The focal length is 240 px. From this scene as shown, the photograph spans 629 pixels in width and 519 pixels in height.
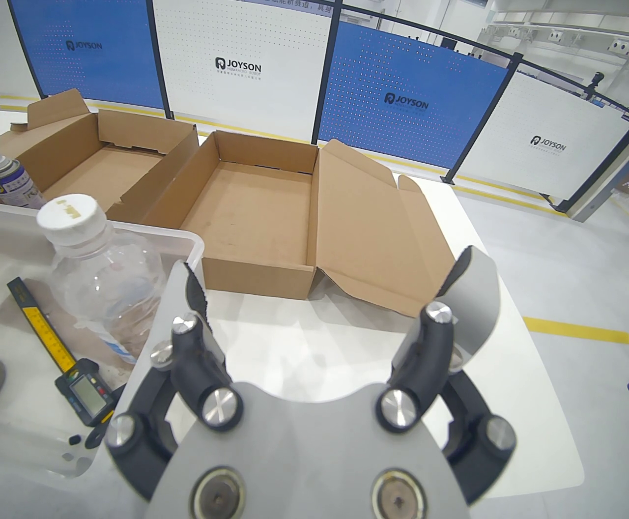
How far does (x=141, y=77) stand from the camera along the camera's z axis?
2.058m

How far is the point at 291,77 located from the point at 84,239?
2.391 metres

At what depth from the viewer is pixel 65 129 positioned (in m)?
0.387

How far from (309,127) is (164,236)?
237.2cm

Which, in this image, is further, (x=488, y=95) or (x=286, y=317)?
(x=488, y=95)

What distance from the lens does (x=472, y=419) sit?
0.064m

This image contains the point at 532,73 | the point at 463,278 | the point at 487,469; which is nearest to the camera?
the point at 487,469

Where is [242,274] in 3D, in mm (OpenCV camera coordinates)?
(-86, 30, 280)

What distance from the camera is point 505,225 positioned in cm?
201.9

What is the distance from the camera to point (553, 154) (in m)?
2.135

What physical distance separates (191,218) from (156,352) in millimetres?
348

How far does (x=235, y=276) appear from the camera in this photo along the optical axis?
28.2 centimetres

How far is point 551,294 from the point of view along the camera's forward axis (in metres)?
1.499

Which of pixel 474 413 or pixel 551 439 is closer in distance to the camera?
pixel 474 413

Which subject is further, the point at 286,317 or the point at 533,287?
the point at 533,287

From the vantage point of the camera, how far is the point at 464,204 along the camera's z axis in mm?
2148

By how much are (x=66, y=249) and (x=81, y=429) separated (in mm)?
189

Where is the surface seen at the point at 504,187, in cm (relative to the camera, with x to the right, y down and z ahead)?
(211.3, -68.7, 252.3)

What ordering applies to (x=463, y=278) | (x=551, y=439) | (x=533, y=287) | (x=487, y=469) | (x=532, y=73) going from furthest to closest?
(x=532, y=73) → (x=533, y=287) → (x=551, y=439) → (x=463, y=278) → (x=487, y=469)

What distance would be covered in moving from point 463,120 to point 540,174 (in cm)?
108.8

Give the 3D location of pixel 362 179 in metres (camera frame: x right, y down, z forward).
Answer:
(0.098, -0.143, 0.479)

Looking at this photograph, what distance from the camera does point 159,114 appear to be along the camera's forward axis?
229.6cm

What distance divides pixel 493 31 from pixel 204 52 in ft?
9.358
